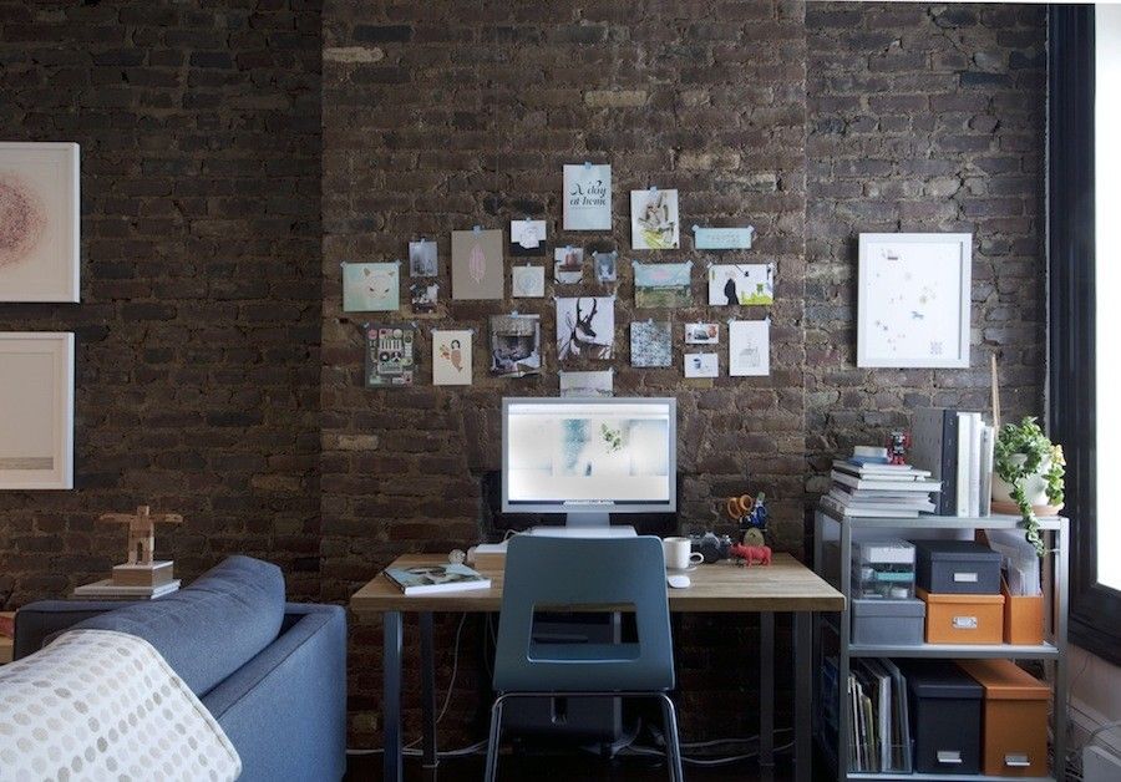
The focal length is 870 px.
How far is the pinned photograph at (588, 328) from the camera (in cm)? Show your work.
Opposite edges: (584, 297), (584, 359)
True span: about 21.4 cm
Span in pixels = 359 - 297 = 62 px
Depth = focal length * true span / span in pixels = 870 * 21.4 / 62 = 300.3 cm
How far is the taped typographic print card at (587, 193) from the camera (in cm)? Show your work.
Opposite edges: (587, 162), (587, 231)
True span: about 23.3 cm
Span in pixels = 231 - 162 = 69 px
Depth = focal length * true span / span in pixels = 870 * 23.3 / 69 = 293.8 cm
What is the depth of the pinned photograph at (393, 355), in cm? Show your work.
Opposite edges: (390, 324), (390, 387)
True span: about 21.4 cm
Span in pixels = 387 - 324 = 63 px
Depth = focal length * true span / span in pixels = 870 * 21.4 / 63 = 295.5 cm
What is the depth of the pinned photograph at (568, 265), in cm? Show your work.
Opposite edges: (567, 245), (567, 284)
True span: about 13.2 cm
Span in pixels = 284 - 245 = 39 px
Depth = focal length * true span / span in pixels = 870 * 13.2 / 39 = 294.5 cm
